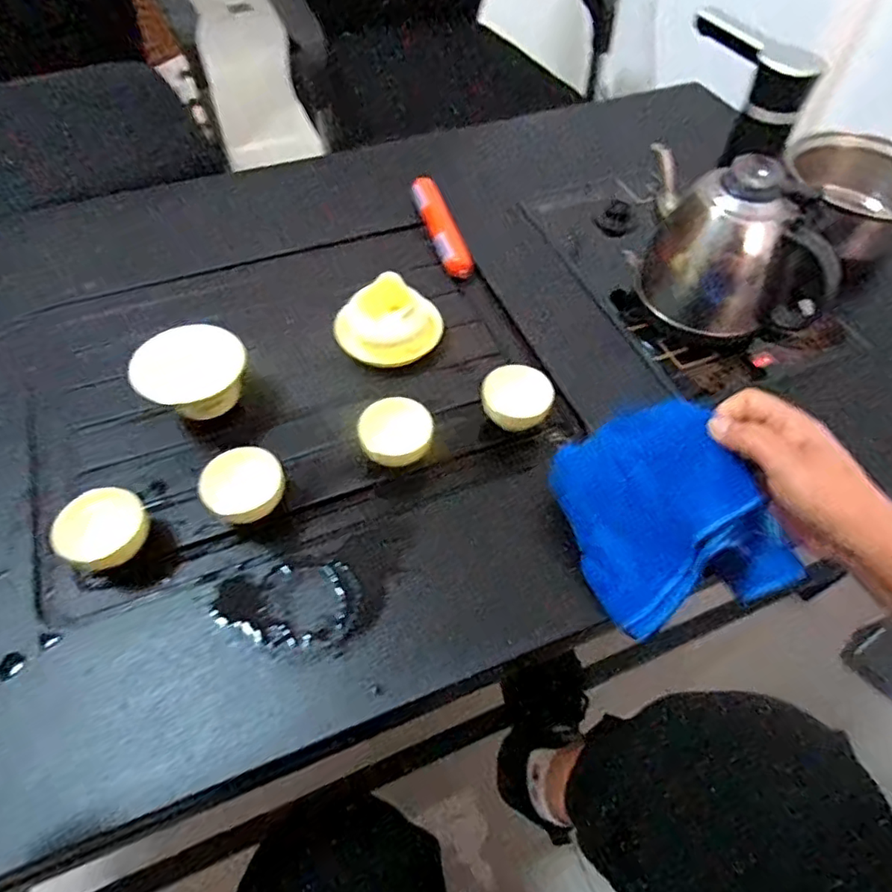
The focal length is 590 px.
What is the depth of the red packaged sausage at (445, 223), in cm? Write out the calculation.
Opposite edges: (417, 178), (466, 280)
Real size ≈ 13.3 cm
Size in the image = √((466 - 417)² + (280 - 178)²) = 113 px
Depth = focal length · real size / size in the image = 590 · 13.3 / 113 = 69.4 cm
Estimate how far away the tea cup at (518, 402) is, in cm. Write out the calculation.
Opposite edges: (480, 398), (555, 398)
Real size ≈ 6.8 cm
Size in the image = 555 - 480 = 75 px
Depth = focal length · real size / size in the image = 590 · 6.8 / 75 = 53.5 cm
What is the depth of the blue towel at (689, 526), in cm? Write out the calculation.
Opposite edges: (648, 406), (750, 604)
Real size ≈ 16.5 cm
Size in the image = √((750 - 648)² + (604 - 406)²) = 223 px
Depth = focal length · real size / size in the image = 590 · 16.5 / 223 = 43.7 cm
